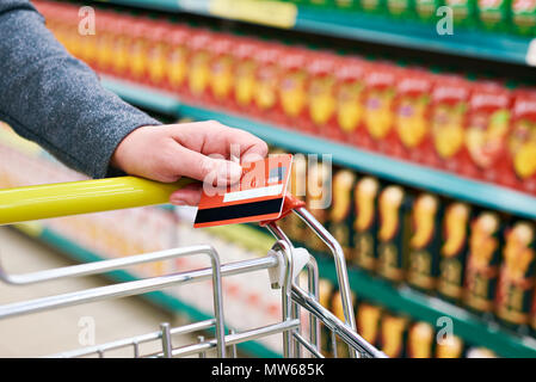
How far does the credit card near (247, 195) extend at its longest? Probably 9.0 cm.
